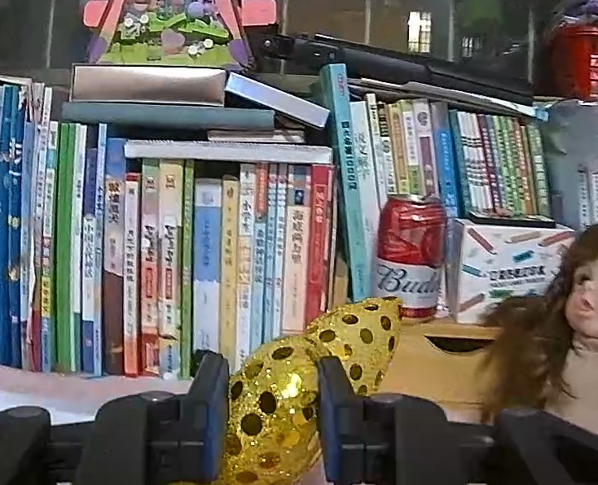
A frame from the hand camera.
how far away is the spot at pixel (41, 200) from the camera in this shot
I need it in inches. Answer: That's 22.4 inches.
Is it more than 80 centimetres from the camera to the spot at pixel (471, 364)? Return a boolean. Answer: false
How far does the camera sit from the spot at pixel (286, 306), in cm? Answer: The camera is 61.1 centimetres from the spot at pixel (286, 306).
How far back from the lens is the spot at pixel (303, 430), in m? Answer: That's 0.136 metres.
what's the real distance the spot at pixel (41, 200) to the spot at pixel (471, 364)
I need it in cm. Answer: Estimated: 45.5 centimetres.
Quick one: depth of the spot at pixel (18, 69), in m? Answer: Looks like 0.854 metres.
